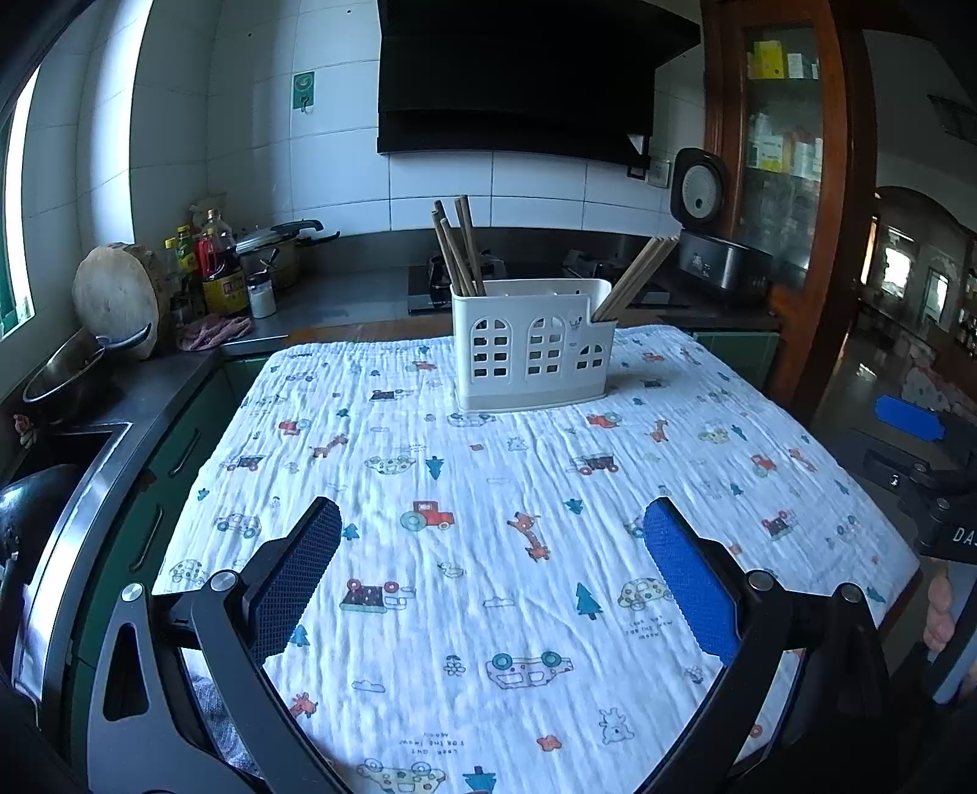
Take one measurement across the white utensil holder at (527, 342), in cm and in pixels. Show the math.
Actual span ≈ 15.6 cm
Edges: (532, 280), (539, 407)
Span in pixels = √((539 - 532)² + (407 - 280)²) = 127 px
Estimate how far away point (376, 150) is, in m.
0.96
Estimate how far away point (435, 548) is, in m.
0.28
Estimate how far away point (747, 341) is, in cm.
91.2
